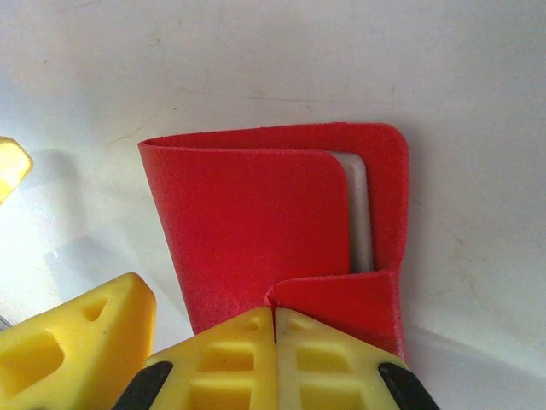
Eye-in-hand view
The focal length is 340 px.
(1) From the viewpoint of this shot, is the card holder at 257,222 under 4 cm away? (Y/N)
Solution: N
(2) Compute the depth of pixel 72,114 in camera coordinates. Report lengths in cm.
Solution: That's 14.3 cm.
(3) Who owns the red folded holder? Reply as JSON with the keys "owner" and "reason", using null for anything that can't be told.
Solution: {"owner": null, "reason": "The photo doesn't show who owns the holder."}
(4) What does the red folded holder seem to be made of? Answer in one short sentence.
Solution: It seems to be made of felt or a similar soft, fuzzy material.
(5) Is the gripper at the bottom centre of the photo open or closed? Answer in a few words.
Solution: Closed, with its tips together.
